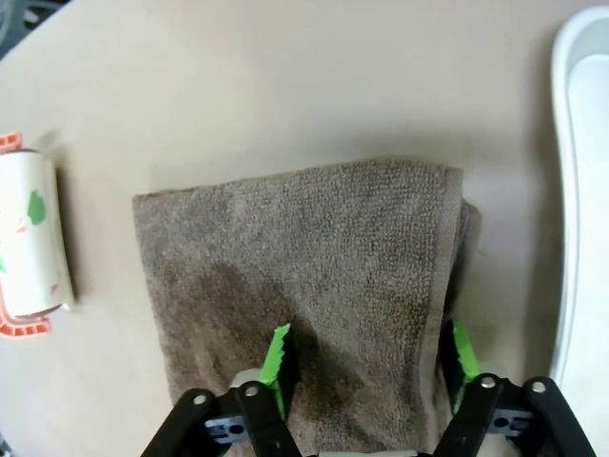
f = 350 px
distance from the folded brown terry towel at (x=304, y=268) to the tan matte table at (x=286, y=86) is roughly 0.08 m
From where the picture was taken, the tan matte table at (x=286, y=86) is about 0.15 m away.
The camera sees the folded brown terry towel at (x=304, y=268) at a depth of 0.13 m.
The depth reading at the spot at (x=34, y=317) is 0.17 m.
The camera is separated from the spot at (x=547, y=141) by 0.12 m.
